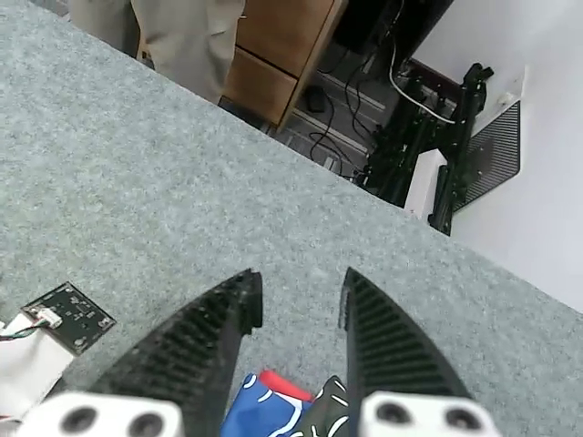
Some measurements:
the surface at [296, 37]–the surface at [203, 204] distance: 77cm
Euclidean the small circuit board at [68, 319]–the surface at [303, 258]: 19cm
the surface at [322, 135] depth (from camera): 130cm
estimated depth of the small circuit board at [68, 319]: 30cm
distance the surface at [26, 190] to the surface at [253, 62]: 86cm
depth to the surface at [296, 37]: 100cm
